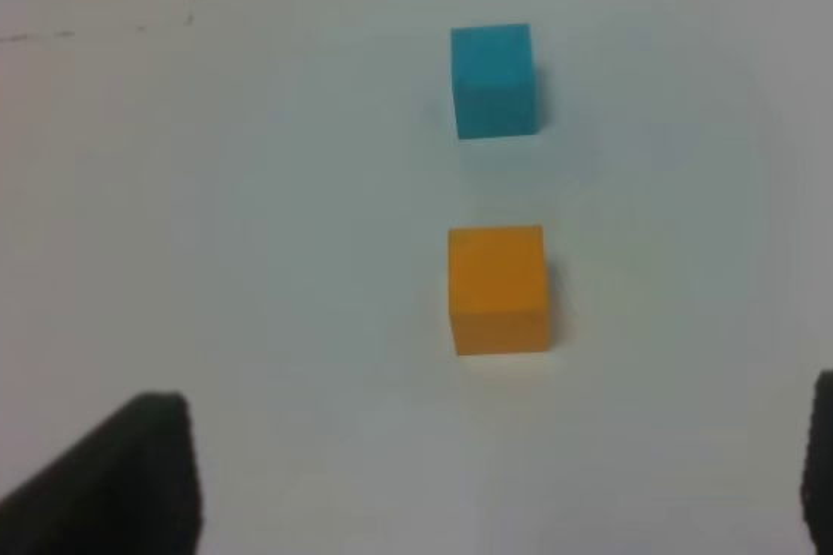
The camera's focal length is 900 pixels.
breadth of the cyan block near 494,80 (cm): 4.1
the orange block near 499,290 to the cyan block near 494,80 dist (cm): 11.7
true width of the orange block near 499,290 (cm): 4.0
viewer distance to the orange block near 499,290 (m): 0.363
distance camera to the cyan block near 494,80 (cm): 43.2
